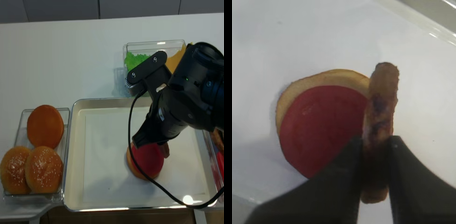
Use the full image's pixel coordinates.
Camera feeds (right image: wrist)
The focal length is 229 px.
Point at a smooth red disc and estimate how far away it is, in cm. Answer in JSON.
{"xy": [319, 129], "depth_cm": 18.6}
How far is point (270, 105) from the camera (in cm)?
20.1
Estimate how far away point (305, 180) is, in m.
0.208
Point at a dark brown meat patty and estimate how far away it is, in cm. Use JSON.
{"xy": [382, 101], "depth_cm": 10.4}
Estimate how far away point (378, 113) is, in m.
0.104
